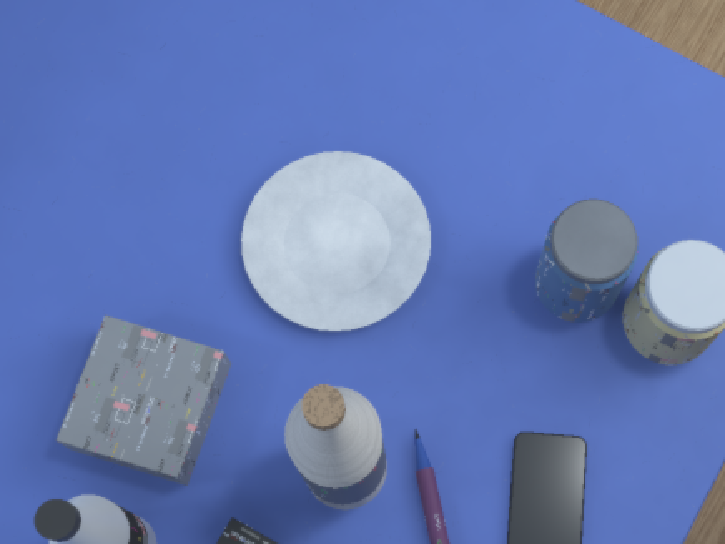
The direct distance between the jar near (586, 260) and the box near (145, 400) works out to 41.1 centimeters.
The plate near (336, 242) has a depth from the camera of 126.6 centimeters.
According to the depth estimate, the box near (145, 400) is 118.0 centimeters from the camera.
